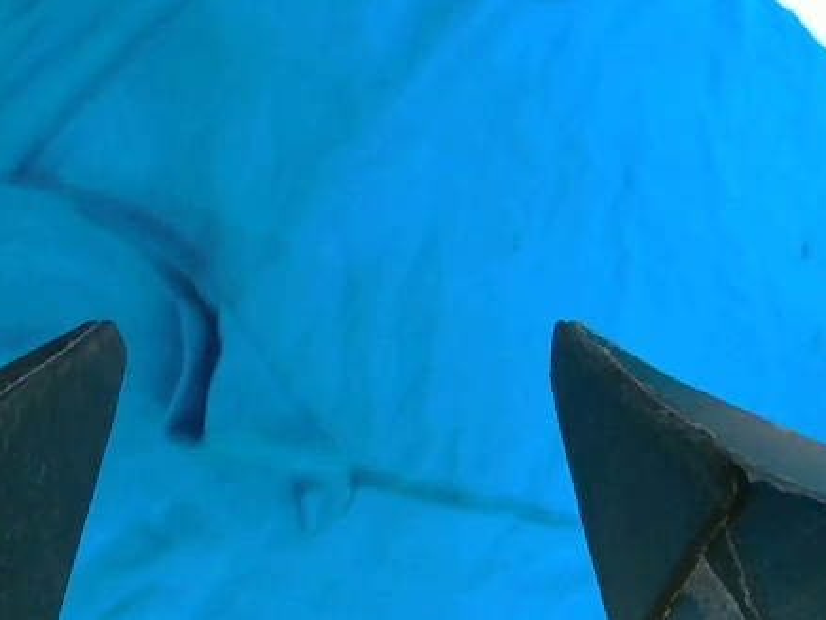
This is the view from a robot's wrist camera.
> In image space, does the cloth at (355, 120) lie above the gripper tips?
yes
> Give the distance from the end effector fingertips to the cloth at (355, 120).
13.2 cm
